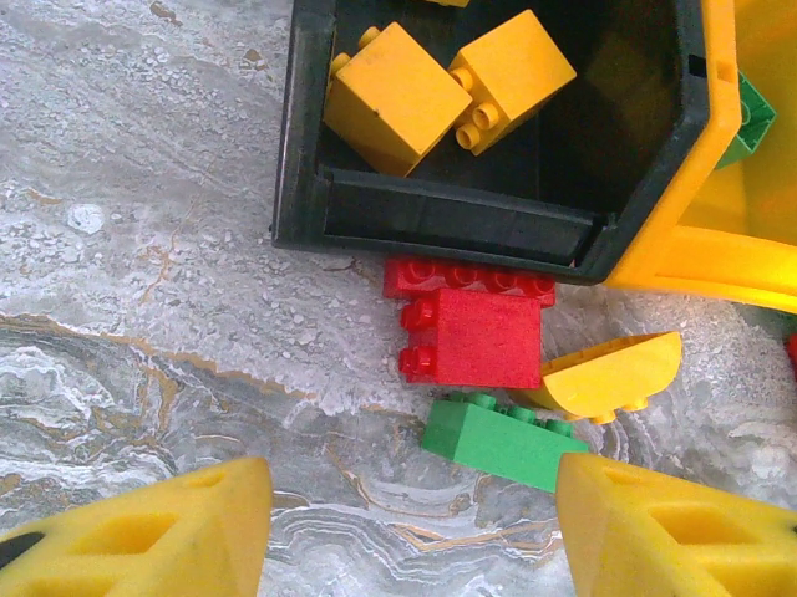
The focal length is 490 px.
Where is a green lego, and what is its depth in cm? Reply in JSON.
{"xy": [496, 440], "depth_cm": 15.8}
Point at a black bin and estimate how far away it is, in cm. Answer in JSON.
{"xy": [552, 220], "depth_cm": 16.3}
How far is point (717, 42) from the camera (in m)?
0.15
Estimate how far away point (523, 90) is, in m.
0.18
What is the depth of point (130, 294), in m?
0.16
